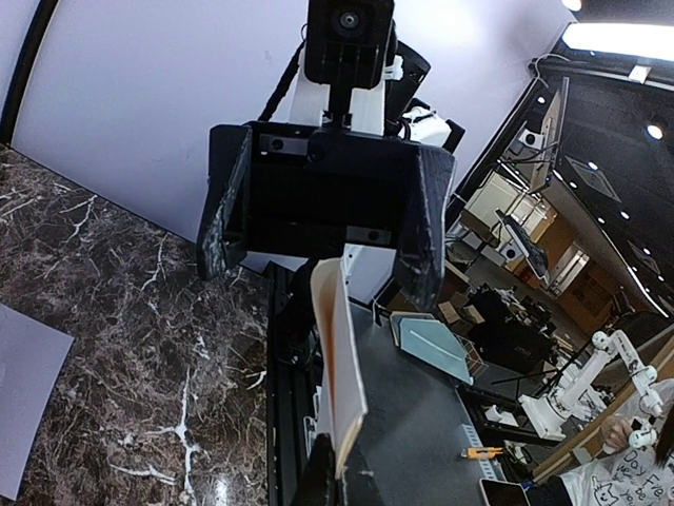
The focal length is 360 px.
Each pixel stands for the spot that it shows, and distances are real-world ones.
Prompt: distance from pixel column 521, row 39 to pixel column 469, row 132?
Response: 10.3 in

Prompt: I'm checking: pixel column 178, row 164 further than 12 in from the camera?
Response: yes

Prompt: Pixel column 469, row 132: how much farther than pixel column 166, row 391?
Response: 13.1 in

Prompt: At what distance from the camera does pixel column 182, row 472 appear?
Response: 12.5 in

